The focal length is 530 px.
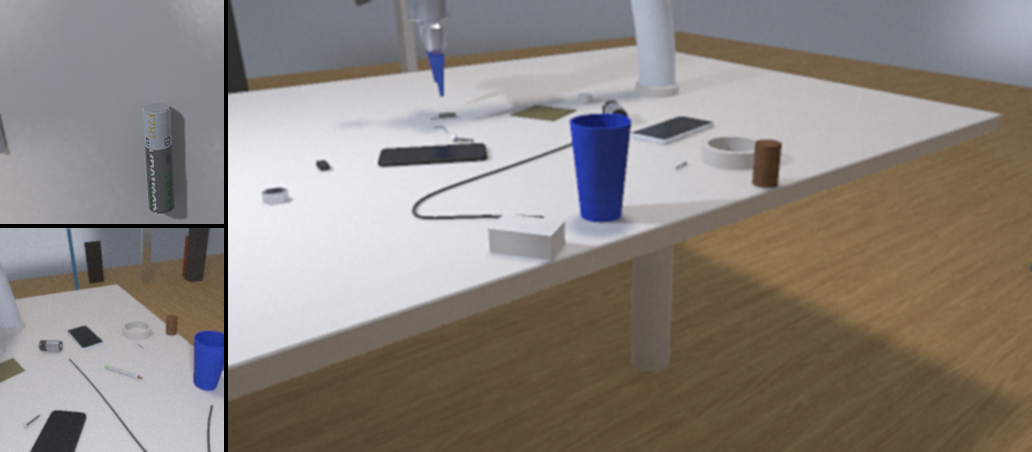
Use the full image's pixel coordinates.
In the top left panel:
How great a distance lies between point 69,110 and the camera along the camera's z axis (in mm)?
211

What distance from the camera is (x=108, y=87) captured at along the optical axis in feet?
0.68

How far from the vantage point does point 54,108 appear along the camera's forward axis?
0.21m

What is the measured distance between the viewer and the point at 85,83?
20.6 cm
